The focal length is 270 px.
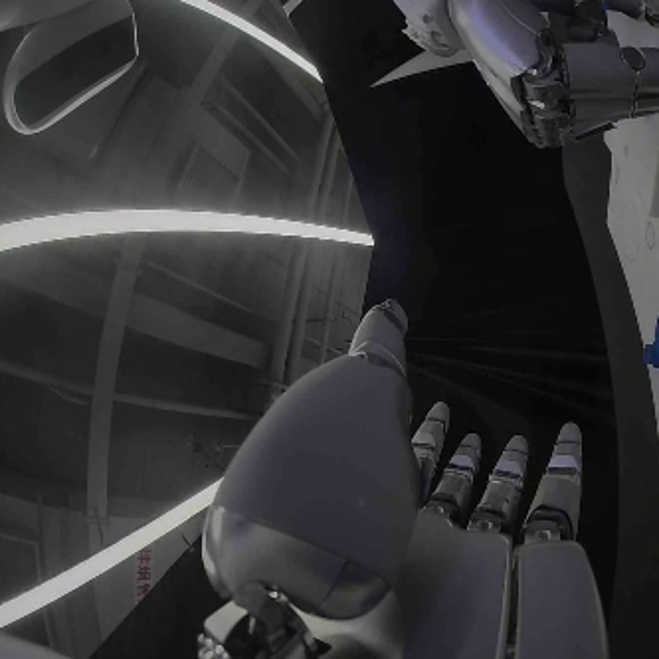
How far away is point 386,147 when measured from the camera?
1384mm

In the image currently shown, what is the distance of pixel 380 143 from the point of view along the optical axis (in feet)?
4.567

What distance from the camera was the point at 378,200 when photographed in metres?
1.704

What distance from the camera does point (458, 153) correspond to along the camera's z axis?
111.6cm

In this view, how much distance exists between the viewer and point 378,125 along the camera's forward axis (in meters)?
1.315

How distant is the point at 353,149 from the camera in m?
1.548

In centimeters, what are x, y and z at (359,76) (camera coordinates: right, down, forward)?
(11.8, -107.2, 117.7)

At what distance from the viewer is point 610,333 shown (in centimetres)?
24.6

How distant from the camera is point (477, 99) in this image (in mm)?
880

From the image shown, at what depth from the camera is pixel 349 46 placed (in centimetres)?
109.1

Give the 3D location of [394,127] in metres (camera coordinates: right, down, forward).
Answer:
(0.323, -0.878, 1.264)

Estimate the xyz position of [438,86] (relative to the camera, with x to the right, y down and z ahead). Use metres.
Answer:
(0.454, -0.893, 0.956)
